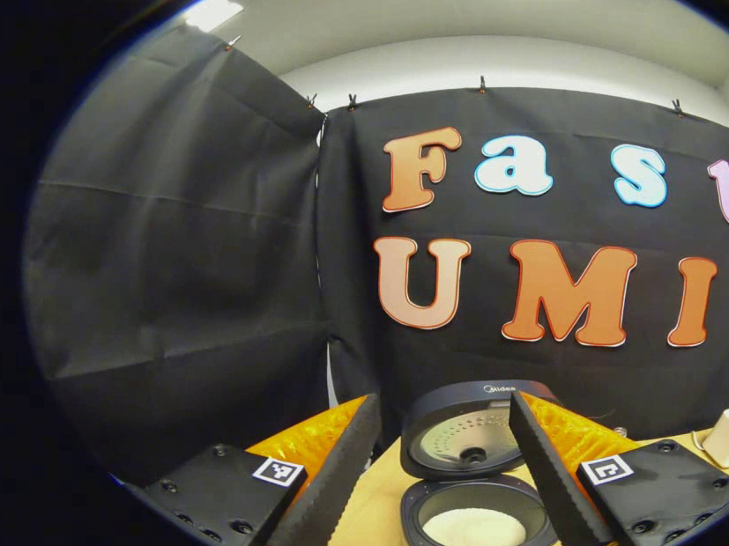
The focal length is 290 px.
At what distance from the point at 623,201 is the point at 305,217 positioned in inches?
41.91

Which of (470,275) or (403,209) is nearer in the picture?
(470,275)

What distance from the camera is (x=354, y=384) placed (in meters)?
1.02

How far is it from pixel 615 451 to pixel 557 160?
86.9 centimetres

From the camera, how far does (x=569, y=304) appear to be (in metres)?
0.59

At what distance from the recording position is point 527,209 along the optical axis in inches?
26.41

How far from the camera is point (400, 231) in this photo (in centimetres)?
89.9

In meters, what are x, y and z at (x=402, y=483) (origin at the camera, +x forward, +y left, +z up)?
(0.495, -0.044, -0.568)

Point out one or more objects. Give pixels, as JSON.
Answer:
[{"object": "rice cooker", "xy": [474, 521]}]

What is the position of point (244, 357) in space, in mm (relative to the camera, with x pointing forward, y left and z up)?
(715, 351, -258)

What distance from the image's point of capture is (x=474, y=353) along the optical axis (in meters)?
0.74

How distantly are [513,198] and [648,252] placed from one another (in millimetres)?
442

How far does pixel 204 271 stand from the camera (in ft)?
2.14

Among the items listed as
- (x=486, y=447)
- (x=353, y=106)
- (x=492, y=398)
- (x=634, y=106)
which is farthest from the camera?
(x=353, y=106)

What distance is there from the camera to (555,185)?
0.63 m

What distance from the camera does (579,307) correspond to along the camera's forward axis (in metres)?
0.57

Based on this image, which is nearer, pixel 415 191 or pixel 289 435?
pixel 289 435

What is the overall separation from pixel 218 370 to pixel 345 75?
1446 millimetres
